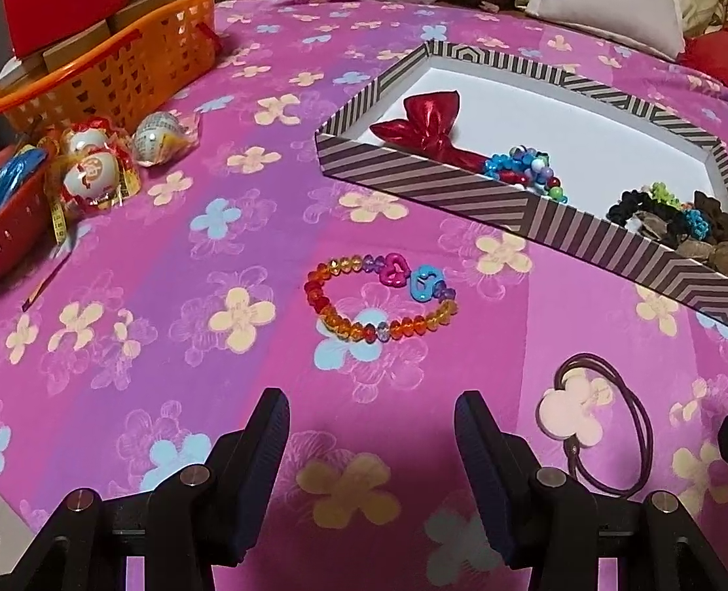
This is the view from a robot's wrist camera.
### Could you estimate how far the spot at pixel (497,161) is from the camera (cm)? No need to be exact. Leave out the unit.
25

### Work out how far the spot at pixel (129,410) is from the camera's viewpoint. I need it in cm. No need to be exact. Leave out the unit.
18

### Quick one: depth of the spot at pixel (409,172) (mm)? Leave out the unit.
243

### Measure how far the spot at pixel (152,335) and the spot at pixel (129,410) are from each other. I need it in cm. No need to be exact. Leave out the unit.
5

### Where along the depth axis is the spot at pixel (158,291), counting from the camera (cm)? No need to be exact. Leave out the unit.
23

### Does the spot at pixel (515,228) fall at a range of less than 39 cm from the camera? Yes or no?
yes

